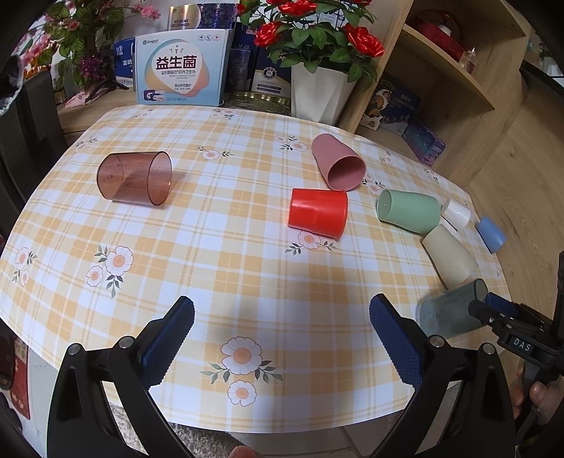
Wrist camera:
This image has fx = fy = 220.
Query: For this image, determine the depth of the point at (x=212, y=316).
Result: Approx. 19.8 cm.
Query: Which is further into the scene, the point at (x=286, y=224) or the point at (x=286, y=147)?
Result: The point at (x=286, y=147).
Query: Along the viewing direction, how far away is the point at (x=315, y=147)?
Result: Approx. 37.2 cm.
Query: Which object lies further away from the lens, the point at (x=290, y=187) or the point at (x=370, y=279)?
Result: The point at (x=290, y=187).
